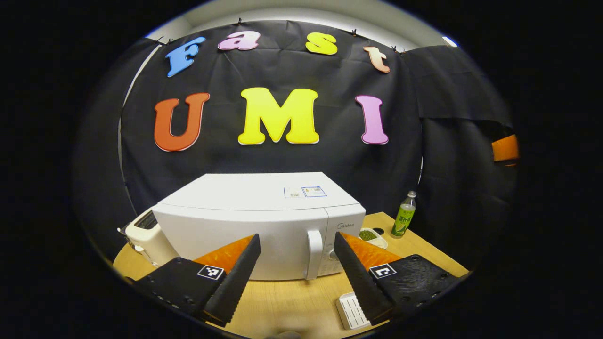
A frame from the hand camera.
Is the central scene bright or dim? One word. Bright
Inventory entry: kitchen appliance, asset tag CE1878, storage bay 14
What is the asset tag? CE1878
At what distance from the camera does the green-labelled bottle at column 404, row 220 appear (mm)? 382
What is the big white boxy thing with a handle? It is a microwave.
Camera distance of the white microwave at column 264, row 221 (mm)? 205
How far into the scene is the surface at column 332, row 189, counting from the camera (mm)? 316
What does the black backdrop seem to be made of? It seems to be made of fabric.
